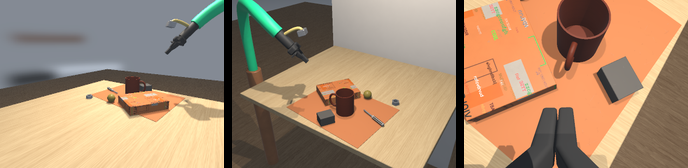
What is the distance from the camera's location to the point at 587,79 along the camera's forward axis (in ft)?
1.219

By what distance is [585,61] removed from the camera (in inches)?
14.96

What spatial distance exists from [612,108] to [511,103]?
0.600 ft

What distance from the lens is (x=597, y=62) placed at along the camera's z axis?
0.382m

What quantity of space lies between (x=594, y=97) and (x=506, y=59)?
17.3 centimetres

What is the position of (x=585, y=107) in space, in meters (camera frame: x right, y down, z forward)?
(0.018, 0.044, 0.359)

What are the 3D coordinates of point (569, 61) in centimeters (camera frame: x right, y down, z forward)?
(-1.0, -3.5, 29.4)

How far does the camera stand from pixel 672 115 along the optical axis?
1.170 metres

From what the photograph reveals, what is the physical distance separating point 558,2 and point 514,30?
4.97 inches

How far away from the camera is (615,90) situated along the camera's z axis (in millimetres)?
330

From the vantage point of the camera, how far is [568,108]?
0.111 meters

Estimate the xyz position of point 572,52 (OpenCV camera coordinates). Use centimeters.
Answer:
(-0.6, -4.8, 28.7)

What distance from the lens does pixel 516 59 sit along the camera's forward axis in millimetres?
326

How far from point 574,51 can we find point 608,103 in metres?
0.134

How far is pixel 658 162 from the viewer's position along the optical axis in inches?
43.23

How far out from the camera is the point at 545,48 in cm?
37.8
